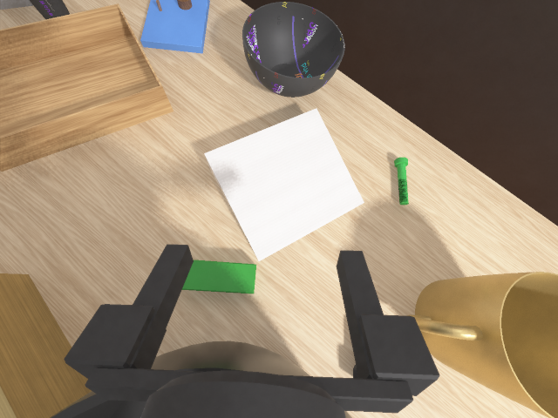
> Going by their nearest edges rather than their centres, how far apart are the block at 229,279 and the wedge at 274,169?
0.5 cm
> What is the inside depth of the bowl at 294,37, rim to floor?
5.6 cm
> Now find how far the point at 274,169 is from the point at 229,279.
12.6 cm
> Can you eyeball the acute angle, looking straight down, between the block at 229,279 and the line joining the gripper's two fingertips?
1 deg
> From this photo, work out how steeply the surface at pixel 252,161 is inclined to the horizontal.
13 deg
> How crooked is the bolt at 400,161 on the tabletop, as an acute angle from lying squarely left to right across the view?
84 deg
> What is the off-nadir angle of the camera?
19 deg
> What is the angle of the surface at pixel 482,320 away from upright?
1 deg
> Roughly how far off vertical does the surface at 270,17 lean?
10 deg
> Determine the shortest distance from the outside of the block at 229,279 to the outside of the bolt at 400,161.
18.4 cm
